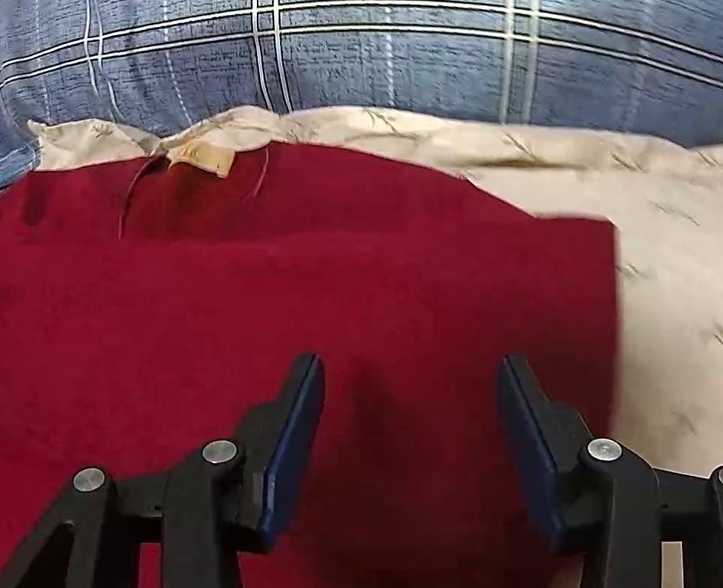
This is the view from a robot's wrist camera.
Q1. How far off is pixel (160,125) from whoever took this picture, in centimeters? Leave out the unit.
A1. 31.3

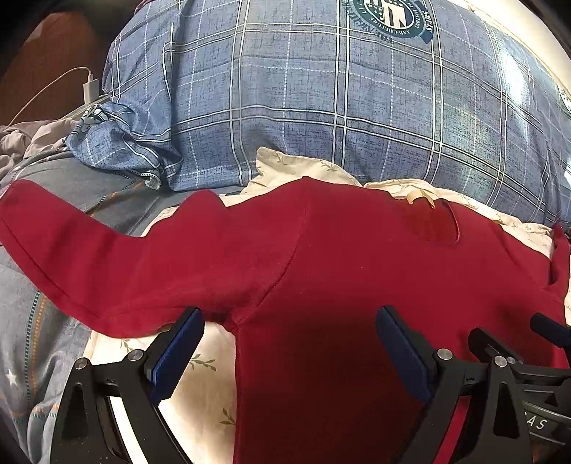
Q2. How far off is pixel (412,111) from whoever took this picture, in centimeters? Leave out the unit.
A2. 27.6

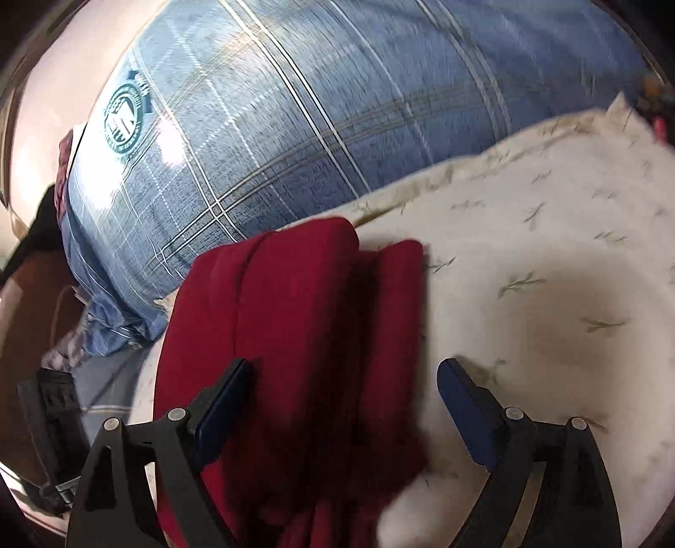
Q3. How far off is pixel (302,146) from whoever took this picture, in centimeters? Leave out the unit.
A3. 22.2

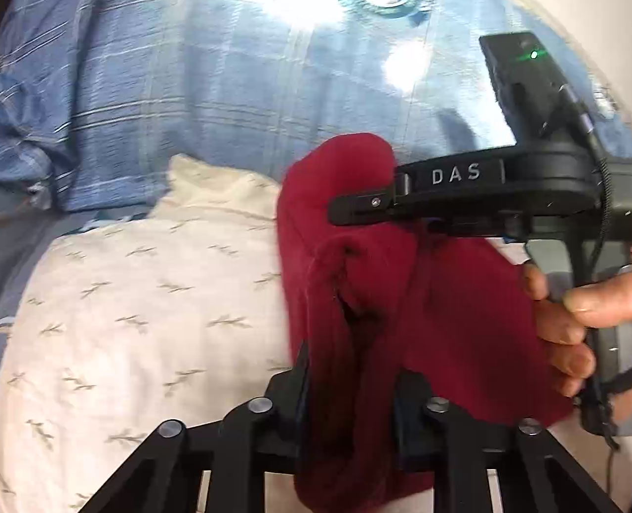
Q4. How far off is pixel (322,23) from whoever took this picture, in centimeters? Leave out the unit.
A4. 28.3

